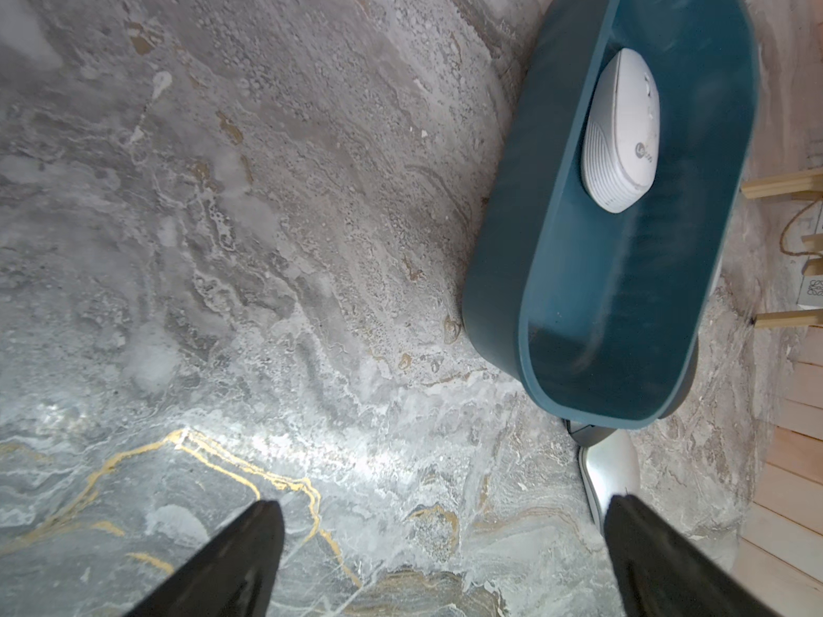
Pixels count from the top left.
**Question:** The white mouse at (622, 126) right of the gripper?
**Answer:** Yes.

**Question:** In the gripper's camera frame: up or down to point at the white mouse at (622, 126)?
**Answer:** Up.

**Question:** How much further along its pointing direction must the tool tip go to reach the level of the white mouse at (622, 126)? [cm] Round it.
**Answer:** Around 17 cm.

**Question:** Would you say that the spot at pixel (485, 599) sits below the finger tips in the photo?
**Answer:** Yes.

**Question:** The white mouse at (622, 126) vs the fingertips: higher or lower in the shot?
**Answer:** Higher.

